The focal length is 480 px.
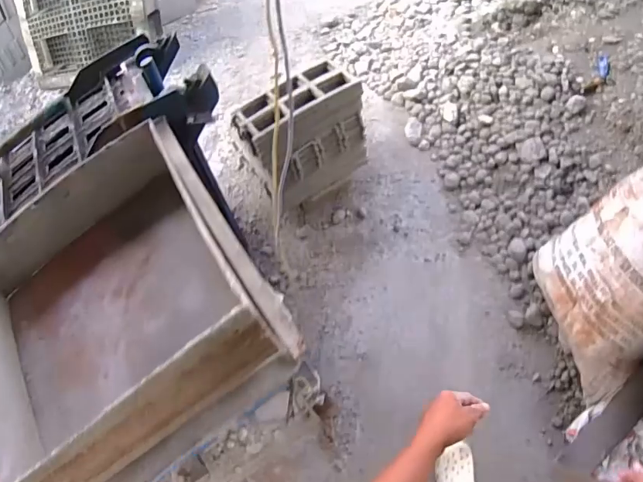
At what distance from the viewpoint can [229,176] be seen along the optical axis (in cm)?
197.9

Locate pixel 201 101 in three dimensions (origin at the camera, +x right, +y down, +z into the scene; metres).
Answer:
(-0.280, -0.311, 1.008)

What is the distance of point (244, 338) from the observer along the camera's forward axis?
1.877 ft

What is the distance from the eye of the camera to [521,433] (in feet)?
3.993

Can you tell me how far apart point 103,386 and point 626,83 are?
1.806 metres

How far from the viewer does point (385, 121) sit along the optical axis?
202.4 cm

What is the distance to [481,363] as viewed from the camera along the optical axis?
54.35 inches

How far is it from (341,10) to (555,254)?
225.5cm

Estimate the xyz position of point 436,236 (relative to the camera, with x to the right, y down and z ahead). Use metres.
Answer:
(0.405, -0.016, 1.662)

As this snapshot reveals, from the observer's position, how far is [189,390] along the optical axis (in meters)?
0.573

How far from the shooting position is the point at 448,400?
22.51 inches

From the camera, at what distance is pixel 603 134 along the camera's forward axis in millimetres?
1494

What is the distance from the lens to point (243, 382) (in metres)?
0.622

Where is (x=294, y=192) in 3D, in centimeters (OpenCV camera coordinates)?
(-10.0, -17.2, 168.5)
